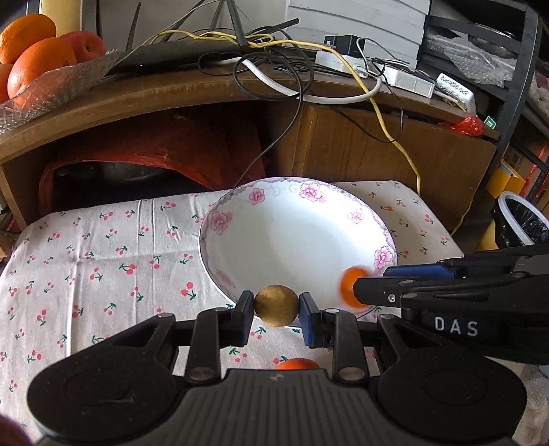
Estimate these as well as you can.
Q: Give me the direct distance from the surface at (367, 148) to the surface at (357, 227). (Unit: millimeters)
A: Estimated: 120 millimeters.
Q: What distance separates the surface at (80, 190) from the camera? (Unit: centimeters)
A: Roughly 26.4 centimeters.
